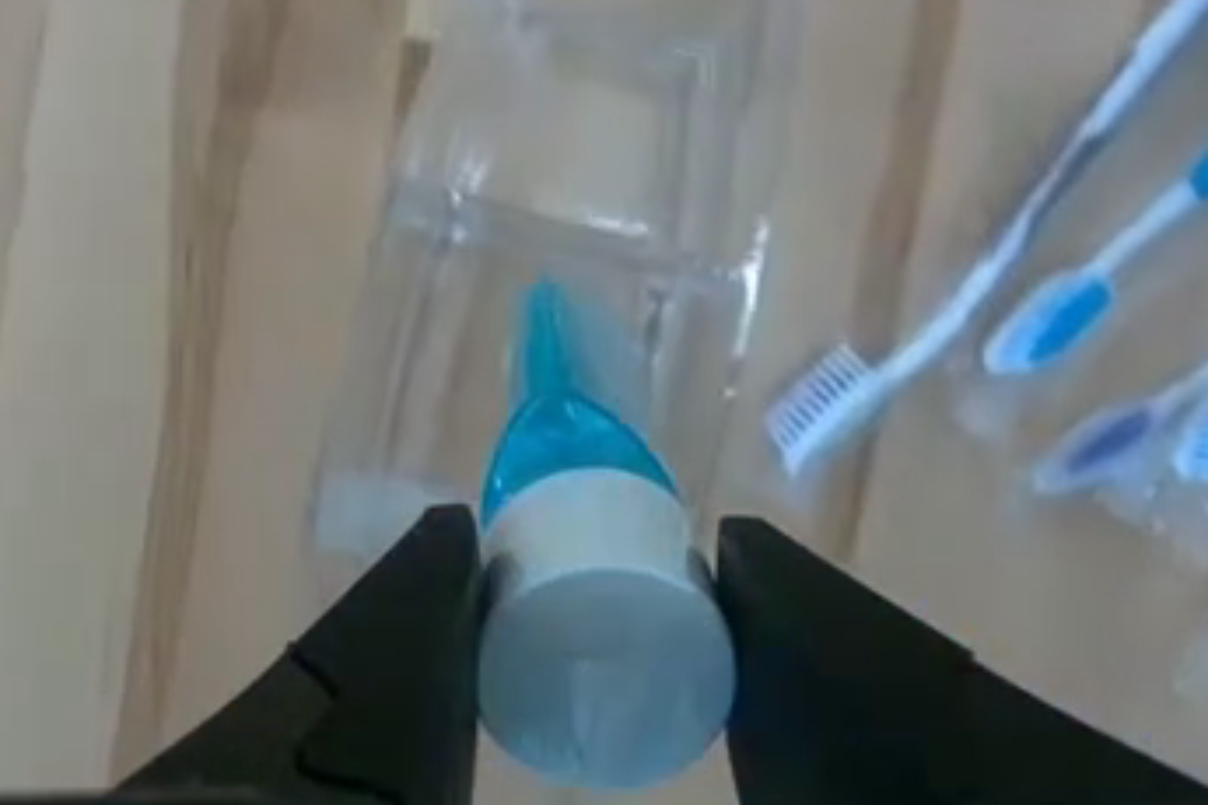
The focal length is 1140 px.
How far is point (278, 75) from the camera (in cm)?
24.8
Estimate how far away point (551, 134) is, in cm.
24.6
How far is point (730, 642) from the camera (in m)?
0.09
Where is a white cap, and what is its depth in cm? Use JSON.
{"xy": [607, 663], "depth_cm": 8.8}
